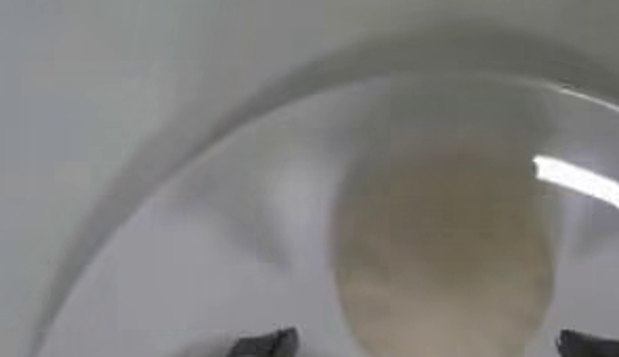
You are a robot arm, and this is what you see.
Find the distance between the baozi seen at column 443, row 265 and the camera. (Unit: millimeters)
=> Roughly 252 mm.
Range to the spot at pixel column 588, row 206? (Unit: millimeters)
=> 245 mm or so.
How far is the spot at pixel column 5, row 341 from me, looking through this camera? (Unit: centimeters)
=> The depth is 27.1 cm.
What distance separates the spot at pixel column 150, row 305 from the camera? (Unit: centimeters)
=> Approximately 25.3 cm.
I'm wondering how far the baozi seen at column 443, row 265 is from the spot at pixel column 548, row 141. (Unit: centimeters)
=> I get 6.0 cm.
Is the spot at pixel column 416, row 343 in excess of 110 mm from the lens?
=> Yep
